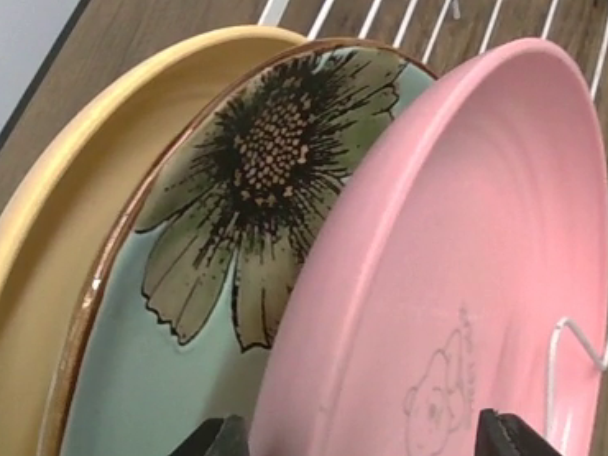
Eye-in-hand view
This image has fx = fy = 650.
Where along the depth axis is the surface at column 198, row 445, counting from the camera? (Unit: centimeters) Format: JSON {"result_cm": 8.3}
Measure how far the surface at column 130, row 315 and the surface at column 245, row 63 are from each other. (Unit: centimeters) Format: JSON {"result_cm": 7.7}
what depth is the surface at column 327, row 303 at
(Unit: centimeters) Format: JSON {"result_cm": 9.4}
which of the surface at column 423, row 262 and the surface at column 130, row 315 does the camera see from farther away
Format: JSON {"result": "surface at column 423, row 262"}
